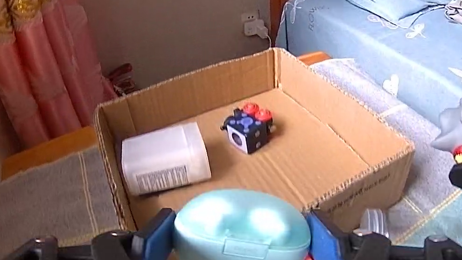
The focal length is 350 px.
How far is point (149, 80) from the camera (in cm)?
134.8
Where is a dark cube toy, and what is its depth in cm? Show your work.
Location: (249, 130)
Edges: (233, 145), (266, 109)
Apparent size = √((266 - 233)² + (145 - 109)²) = 49 px
True size ≈ 5.5 cm
Depth = focal length × true size / apparent size = 350 × 5.5 / 49 = 39.3 cm
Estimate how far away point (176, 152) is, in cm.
32.8
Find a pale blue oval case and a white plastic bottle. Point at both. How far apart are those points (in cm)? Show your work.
Pale blue oval case: pixel (242, 240), depth ≈ 12.8 cm
White plastic bottle: pixel (165, 165), depth ≈ 32.4 cm
Offset in the image plane ≈ 7.4 cm
Depth offset = 32.4 - 12.8 = 19.6 cm
Straight-line distance = √(offset in the image plane² + depth offset²) = √(7.4² + 19.6²) = 21.0 cm
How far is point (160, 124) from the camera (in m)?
0.434
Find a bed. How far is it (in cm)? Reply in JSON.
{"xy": [433, 53], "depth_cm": 81.2}
